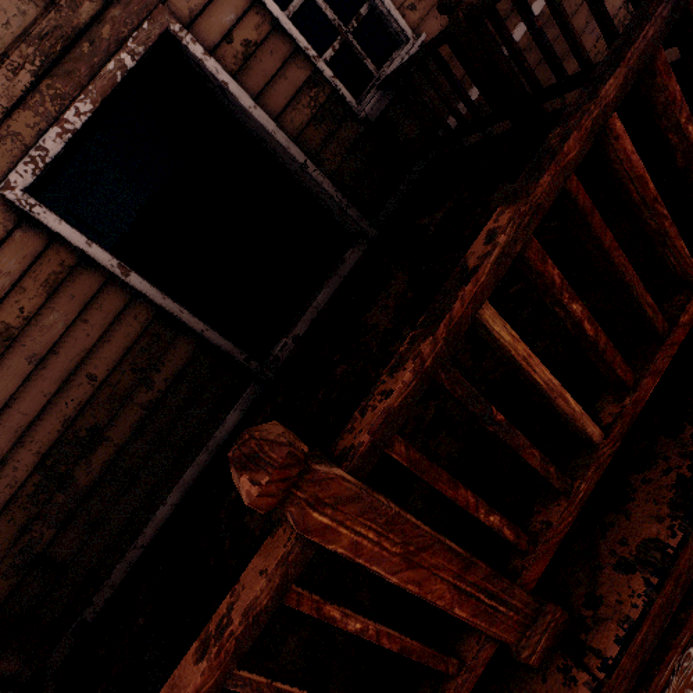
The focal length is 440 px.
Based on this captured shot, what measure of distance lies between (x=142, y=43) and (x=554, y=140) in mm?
3326

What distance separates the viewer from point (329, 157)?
408 centimetres

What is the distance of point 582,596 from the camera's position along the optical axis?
50.9 inches

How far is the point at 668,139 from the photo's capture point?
4.38 feet

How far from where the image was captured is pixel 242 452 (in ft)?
2.79

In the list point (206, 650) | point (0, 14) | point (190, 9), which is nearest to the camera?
point (206, 650)

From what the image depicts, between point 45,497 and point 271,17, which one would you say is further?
point 271,17

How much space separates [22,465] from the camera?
3.34m

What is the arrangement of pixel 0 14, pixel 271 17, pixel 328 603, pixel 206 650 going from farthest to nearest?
pixel 271 17
pixel 0 14
pixel 328 603
pixel 206 650

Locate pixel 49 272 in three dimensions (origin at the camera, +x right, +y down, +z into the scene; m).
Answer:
(-2.16, -0.53, 3.28)

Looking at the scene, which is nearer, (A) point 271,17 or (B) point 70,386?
(B) point 70,386

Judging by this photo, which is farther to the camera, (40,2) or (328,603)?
(40,2)

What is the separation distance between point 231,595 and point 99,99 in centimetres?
351

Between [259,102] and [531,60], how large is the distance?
308cm

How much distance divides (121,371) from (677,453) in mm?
3587

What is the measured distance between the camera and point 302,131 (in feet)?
13.0

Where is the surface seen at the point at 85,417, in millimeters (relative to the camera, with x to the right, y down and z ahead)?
(-2059, 568, 3489)

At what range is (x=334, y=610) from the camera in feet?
3.21

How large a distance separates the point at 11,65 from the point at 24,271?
4.39ft

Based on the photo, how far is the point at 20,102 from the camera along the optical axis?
312 cm

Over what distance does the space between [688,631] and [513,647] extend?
66 centimetres

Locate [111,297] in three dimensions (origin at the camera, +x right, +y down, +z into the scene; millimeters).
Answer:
(-1815, -365, 3473)

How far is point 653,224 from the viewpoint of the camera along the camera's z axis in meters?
1.31
